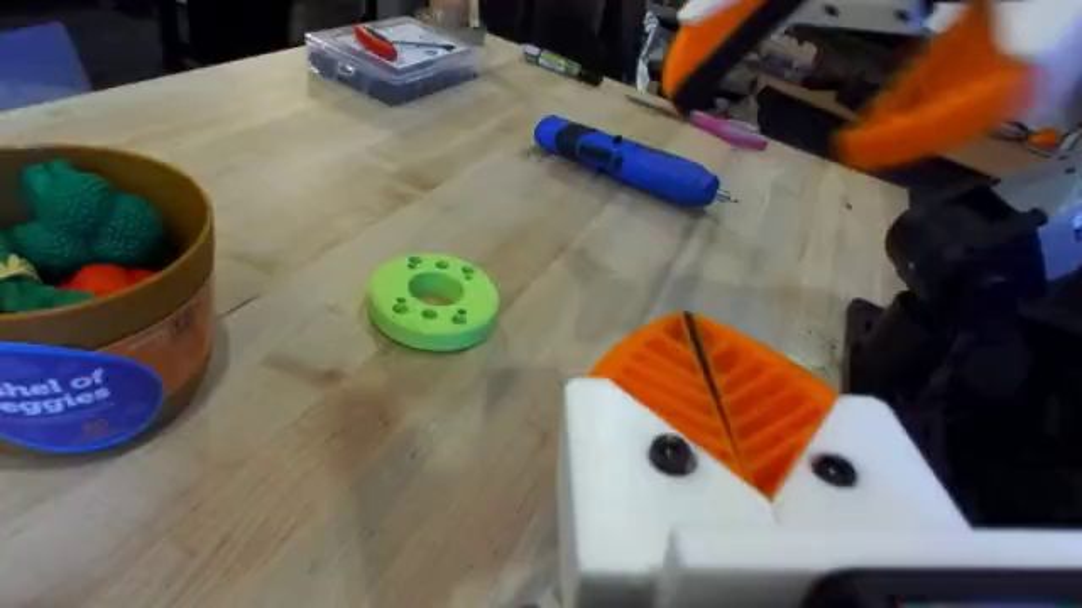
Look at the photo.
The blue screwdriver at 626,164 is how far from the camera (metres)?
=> approximately 0.649 metres
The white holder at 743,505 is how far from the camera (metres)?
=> approximately 0.101 metres
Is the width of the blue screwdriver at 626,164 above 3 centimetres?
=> yes
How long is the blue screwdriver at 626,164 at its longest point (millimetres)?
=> approximately 209 millimetres
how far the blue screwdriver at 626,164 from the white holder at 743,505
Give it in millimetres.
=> approximately 581 millimetres
